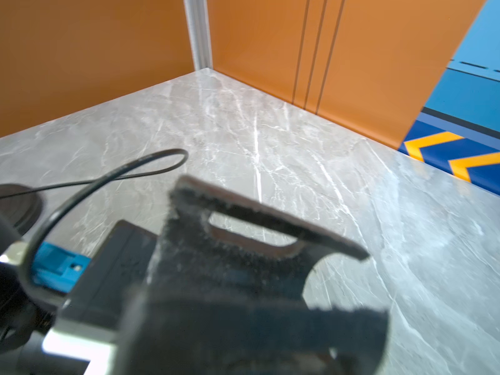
Prompt: Suppose you drive the end effector forward by 10 inches. Would you still come up short of the black disc?
1. Yes
2. No
Response: 2

Prompt: Is the black disc on the left or right of the gripper as seen in the photo?
1. right
2. left
Response: 2

